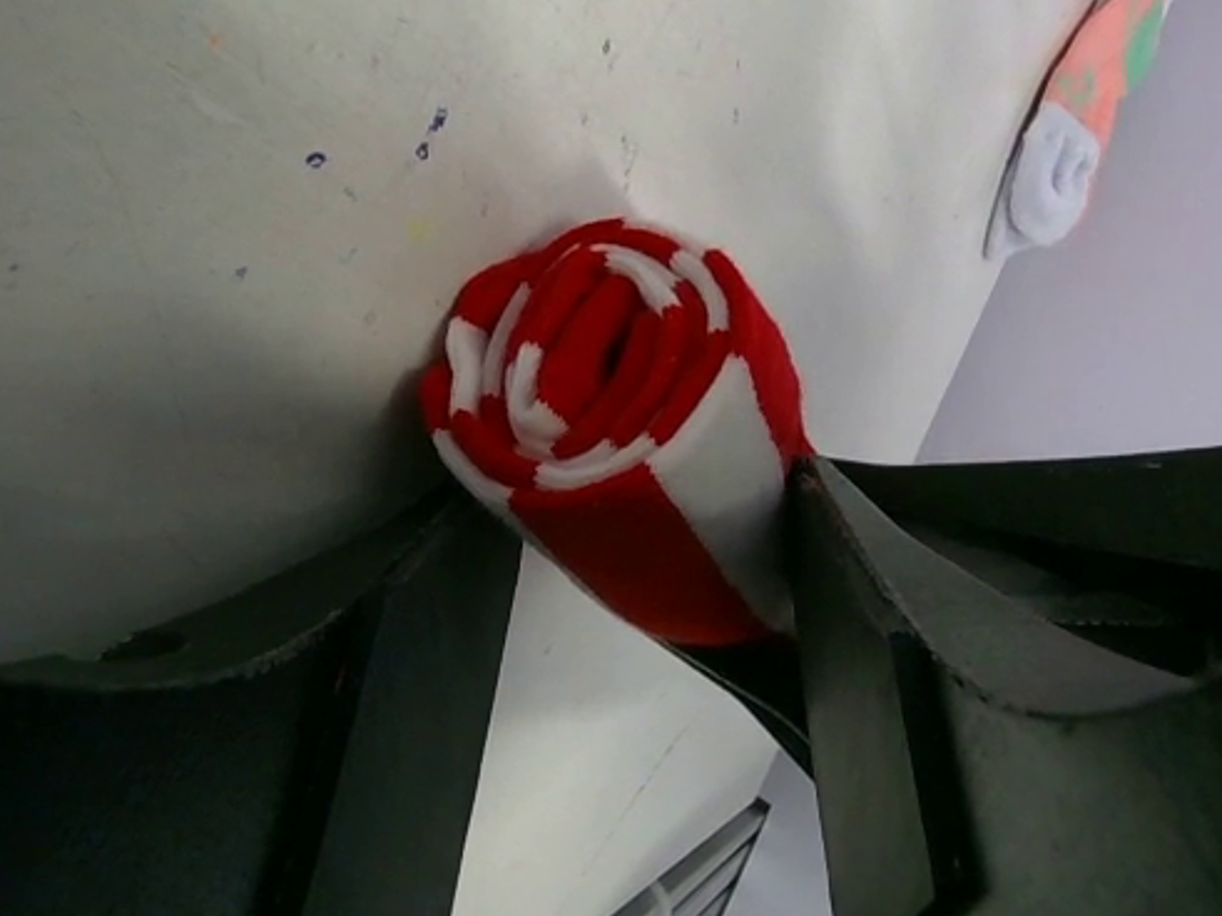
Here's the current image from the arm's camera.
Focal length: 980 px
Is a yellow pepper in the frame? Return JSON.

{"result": false}

Give the depth of the white table at pixel [267, 51] relative to the camera. I need it in mm. Return JSON.

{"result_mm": 87}

Give the pixel coordinates of the red-and-white striped sock. Return JSON.

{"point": [615, 411]}

